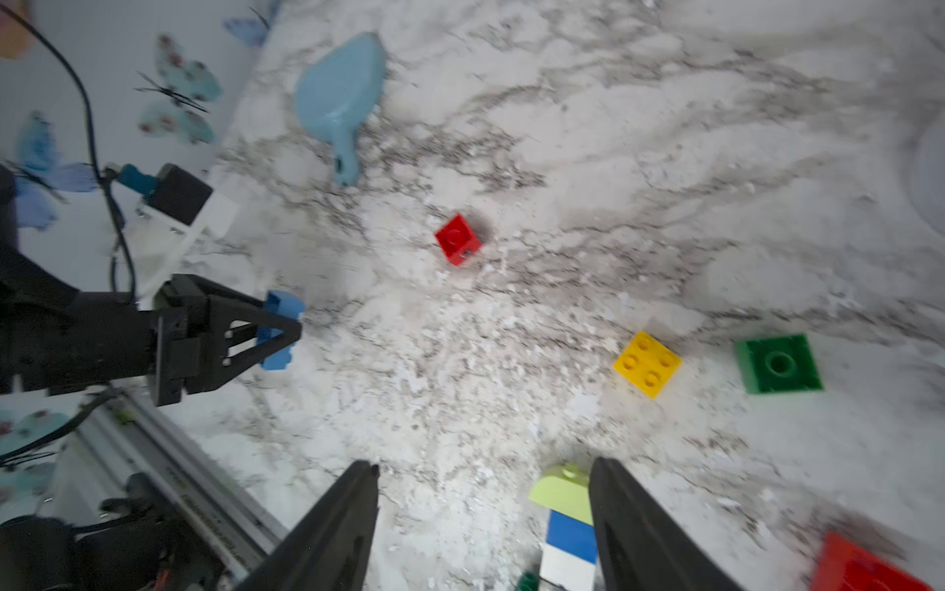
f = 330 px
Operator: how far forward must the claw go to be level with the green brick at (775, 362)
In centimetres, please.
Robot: That'd be 10.3 centimetres.
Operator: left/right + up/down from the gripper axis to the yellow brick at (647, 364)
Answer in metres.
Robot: Go 0.117 metres to the right and 0.054 metres down.
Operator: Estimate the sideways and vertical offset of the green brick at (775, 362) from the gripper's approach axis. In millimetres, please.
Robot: The sideways and vertical offset from the gripper's axis to the green brick at (775, 362) is 183 millimetres to the right and 38 millimetres down.
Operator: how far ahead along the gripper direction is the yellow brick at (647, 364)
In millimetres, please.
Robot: 121 millimetres along the approach axis.
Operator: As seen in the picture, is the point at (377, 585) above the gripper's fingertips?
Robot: No.
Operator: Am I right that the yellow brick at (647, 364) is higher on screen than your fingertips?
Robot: Yes.
